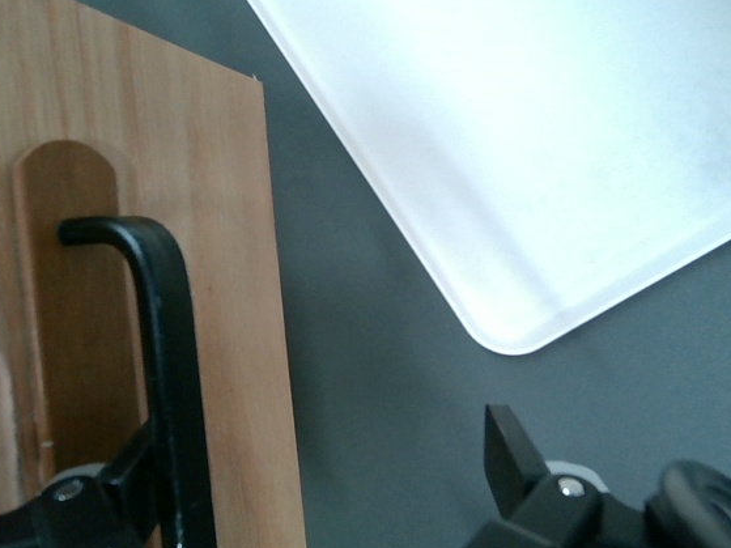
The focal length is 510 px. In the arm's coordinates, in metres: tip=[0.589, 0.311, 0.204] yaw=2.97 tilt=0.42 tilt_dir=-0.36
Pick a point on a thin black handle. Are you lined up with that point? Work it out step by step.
Thin black handle: pixel (168, 357)
Going straight down, the gripper lands at: (475, 298)
Offset right in the picture: about -0.019 m
Offset up in the picture: about 0.028 m, after correcting for the viewing angle (in raw pixels, the point is below the landing spot)
Picture right, in the arm's axes = (cos(yaw), sin(yaw)) = (cos(2.97), sin(2.97)) = (-0.985, 0.171)
Picture up, in the arm's axes = (-sin(yaw), cos(yaw)) = (-0.171, -0.985)
Move = offset right * picture right + offset up * picture up = -0.019 * (-0.985, 0.171) + 0.028 * (-0.171, -0.985) = (0.014, -0.031) m
New position = tip + move = (0.589, 0.311) + (0.014, -0.031) = (0.603, 0.280) m
Distance to move = sqrt(0.014^2 + (-0.031)^2) = 0.034 m
Lined up (within 0.02 m)? 0.034 >= 0.02, so no
